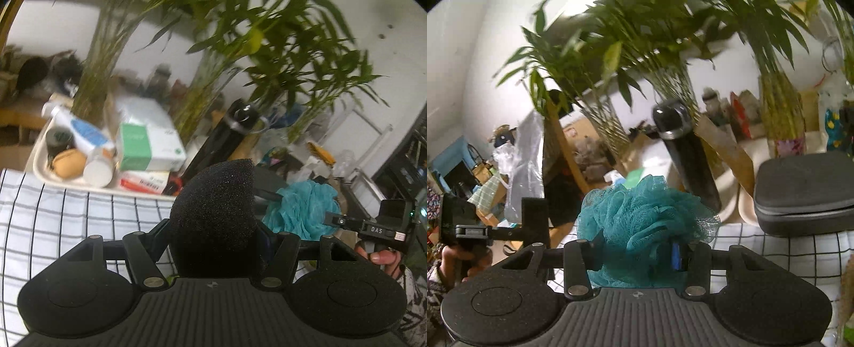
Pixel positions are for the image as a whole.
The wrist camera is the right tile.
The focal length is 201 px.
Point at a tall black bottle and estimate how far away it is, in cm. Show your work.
Position in the image: (688, 162)
Edges: (673, 163), (704, 151)
Apparent span = √((704 - 673)² + (163 - 151)²) = 33 px
Real span ≈ 5.8 cm
Distance = focal length × real span / apparent span = 201 × 5.8 / 33 = 35.3 cm
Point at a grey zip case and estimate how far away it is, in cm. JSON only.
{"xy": [806, 195], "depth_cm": 20.9}
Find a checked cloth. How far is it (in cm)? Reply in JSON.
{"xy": [774, 256], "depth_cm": 24.4}
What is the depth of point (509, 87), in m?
1.500
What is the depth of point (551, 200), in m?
0.739
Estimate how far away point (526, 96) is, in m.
1.462
